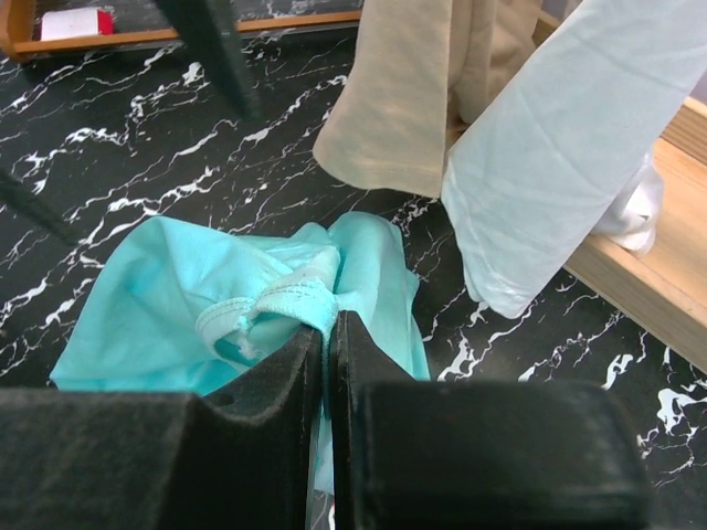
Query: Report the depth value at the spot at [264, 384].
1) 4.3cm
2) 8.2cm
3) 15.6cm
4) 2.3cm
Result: 2
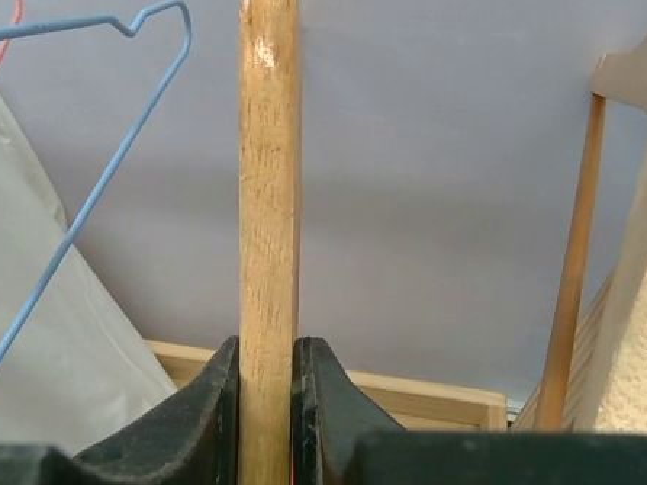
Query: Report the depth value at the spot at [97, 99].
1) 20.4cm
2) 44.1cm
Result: 2
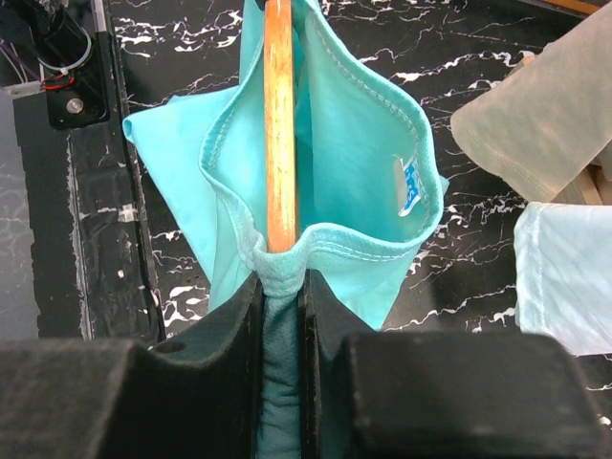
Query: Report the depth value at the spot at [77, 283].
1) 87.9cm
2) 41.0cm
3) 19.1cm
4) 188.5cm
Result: 2
